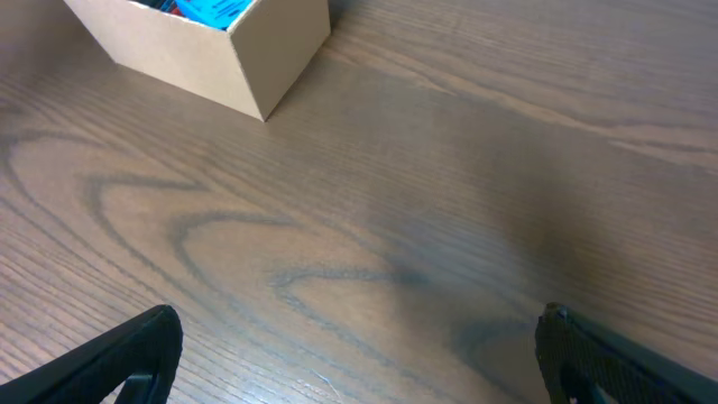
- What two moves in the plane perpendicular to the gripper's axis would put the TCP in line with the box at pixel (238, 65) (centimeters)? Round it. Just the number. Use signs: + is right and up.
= -9, 5
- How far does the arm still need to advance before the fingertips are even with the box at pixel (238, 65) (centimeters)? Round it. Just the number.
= 22
